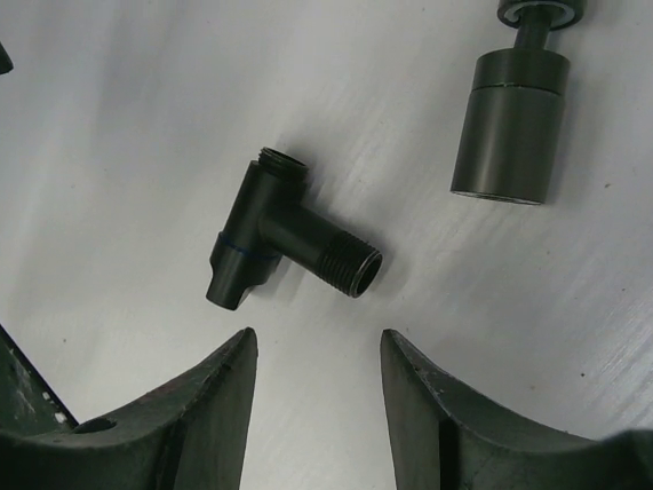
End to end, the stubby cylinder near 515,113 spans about 0.040 metres.
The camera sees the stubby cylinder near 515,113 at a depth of 0.122 metres.
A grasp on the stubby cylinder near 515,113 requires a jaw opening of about 0.026 metres.
